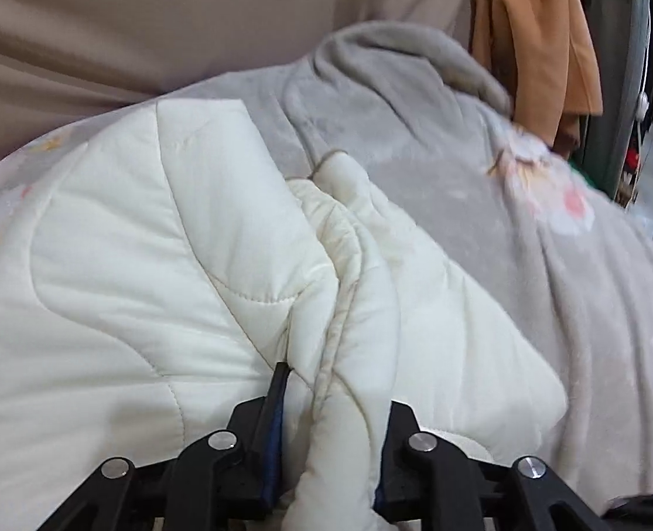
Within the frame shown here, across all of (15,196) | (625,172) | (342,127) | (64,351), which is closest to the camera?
(64,351)

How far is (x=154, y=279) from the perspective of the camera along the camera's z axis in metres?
0.142

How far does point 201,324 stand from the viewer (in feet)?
0.450

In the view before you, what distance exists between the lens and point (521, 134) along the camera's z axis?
487 mm

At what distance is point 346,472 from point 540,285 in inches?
10.74

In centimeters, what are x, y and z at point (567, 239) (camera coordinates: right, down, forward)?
(26.0, -3.1, 32.9)

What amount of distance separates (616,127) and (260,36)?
0.771 meters

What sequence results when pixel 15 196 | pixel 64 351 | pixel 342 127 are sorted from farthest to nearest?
pixel 342 127, pixel 15 196, pixel 64 351

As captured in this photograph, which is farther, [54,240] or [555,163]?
[555,163]

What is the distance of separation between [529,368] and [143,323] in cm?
18.0

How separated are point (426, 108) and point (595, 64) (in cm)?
41.2

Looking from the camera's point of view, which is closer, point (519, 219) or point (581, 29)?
point (519, 219)

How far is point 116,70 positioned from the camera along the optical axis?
389 millimetres

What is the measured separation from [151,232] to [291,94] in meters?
0.376

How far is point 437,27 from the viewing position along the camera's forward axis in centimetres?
52.1

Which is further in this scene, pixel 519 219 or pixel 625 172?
pixel 625 172

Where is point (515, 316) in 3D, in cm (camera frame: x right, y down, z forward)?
(14.7, 3.8, 25.3)

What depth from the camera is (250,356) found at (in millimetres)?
132

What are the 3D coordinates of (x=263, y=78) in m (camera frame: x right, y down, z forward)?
(-0.092, -0.277, 0.482)

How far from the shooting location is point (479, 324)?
0.158 m

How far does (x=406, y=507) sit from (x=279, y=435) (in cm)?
3.8

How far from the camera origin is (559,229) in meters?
0.341

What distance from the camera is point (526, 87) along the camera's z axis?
51.8 centimetres
